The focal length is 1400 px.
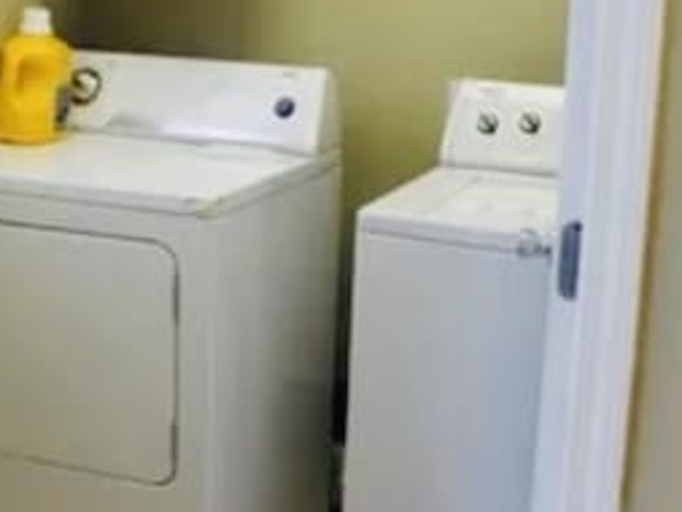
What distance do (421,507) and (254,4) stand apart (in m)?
1.35

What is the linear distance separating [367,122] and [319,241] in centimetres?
43

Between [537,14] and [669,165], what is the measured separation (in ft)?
6.00

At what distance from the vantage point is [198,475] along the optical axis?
105 inches

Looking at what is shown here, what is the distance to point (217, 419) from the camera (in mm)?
2648

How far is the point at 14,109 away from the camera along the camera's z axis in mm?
2945

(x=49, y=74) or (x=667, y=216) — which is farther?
(x=49, y=74)

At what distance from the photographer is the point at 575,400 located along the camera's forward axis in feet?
4.74

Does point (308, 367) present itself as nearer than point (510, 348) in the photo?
No

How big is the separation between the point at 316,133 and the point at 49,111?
583 mm

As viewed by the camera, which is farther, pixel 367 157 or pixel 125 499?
pixel 367 157

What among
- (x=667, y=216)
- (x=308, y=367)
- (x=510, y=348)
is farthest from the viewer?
(x=308, y=367)

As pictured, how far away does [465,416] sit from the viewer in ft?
8.34

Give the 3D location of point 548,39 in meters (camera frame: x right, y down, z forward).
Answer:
(0.46, -0.49, 3.15)

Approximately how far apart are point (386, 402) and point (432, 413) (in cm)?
9

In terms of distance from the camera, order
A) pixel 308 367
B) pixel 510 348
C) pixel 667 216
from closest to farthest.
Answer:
pixel 667 216, pixel 510 348, pixel 308 367

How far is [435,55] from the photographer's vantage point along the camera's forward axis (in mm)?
3245

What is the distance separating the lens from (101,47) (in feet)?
11.4

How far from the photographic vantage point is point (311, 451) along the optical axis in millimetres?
3095

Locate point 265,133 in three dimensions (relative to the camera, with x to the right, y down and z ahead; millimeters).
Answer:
(-161, -262, 2980)

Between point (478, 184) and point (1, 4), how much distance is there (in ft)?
3.76

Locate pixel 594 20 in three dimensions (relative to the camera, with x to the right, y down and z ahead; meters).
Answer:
(0.24, -0.23, 1.37)

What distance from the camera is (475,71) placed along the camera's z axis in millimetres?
3226
